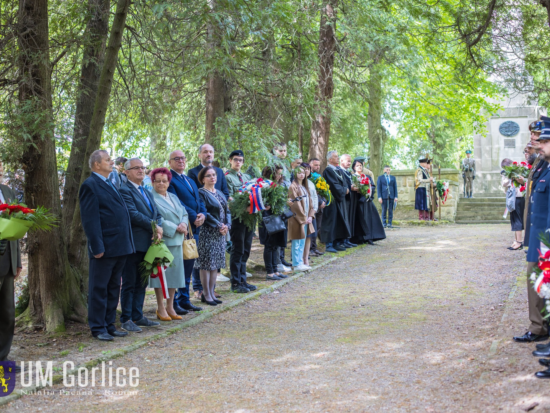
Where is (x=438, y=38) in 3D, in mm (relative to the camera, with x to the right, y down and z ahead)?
(2893, -2960, 9620)

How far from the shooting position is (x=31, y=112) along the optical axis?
5814mm

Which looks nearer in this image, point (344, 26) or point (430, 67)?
point (344, 26)

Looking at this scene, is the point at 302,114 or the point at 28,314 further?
the point at 302,114

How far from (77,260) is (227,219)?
2058 millimetres

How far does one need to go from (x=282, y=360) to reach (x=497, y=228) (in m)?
13.2

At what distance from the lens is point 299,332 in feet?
19.7

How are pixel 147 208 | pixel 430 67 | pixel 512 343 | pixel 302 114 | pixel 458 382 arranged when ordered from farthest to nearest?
1. pixel 430 67
2. pixel 302 114
3. pixel 147 208
4. pixel 512 343
5. pixel 458 382

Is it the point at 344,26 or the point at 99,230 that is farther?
the point at 344,26

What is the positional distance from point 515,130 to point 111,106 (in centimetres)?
1970

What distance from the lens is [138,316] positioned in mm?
6393

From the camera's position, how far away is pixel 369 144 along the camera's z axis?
70.6 ft

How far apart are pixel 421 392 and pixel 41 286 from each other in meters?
4.43

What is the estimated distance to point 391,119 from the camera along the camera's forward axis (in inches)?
696

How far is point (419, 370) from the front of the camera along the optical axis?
4603mm

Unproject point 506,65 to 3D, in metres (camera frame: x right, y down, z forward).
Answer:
(3.52, -2.14, 8.29)

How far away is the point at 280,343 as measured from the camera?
5.63 meters

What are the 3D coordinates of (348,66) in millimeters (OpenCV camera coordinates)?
(1759, -3343, 13002)

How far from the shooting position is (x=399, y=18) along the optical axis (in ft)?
48.5

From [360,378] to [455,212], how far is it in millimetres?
17019

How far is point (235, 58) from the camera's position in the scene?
8507mm

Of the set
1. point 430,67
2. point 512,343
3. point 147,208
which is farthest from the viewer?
point 430,67

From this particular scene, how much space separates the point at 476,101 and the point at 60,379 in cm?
1902
